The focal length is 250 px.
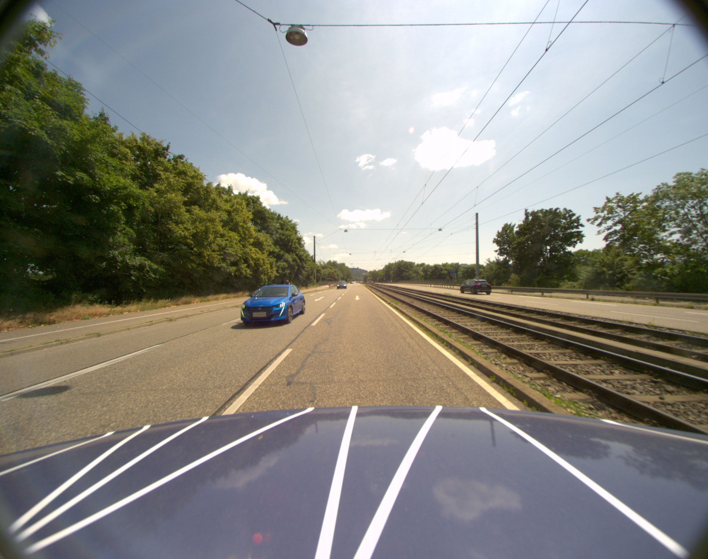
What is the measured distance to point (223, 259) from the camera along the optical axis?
20982mm

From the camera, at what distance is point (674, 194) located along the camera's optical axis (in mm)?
18681

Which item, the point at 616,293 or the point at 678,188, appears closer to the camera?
the point at 616,293

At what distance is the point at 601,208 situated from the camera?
26.2m

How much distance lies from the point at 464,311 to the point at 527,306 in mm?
6250

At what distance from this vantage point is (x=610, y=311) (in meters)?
12.6

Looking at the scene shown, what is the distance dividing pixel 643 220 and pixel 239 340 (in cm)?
3125

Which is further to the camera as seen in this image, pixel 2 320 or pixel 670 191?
pixel 670 191

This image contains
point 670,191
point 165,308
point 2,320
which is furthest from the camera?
point 670,191

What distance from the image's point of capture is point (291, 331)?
8.51 m

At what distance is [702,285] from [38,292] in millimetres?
36425

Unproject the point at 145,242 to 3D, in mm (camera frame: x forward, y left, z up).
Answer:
(14691, 12420, 2337)

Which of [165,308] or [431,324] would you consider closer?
[431,324]

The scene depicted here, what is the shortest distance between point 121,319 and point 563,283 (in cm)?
3573

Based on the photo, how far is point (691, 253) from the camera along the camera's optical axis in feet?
61.5

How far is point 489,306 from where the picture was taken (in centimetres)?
1417

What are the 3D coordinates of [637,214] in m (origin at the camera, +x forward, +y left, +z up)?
(23.75, -26.98, 6.42)

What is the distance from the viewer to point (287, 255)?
36.3 meters

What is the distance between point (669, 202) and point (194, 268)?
115 ft

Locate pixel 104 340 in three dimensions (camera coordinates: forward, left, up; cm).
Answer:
(806, 813, -190)

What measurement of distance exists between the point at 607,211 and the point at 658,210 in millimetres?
7672

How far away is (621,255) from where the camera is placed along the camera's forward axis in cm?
2521

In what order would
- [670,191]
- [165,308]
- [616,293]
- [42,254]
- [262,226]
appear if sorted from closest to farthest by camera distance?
[42,254], [165,308], [616,293], [670,191], [262,226]
